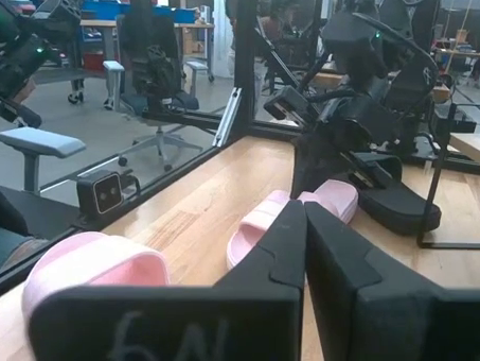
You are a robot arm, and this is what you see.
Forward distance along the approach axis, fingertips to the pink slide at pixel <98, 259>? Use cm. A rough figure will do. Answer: 13 centimeters
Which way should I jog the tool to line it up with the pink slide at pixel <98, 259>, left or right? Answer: left
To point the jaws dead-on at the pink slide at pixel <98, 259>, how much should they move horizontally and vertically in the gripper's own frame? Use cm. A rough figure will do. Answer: left 15 centimeters and down 10 centimeters
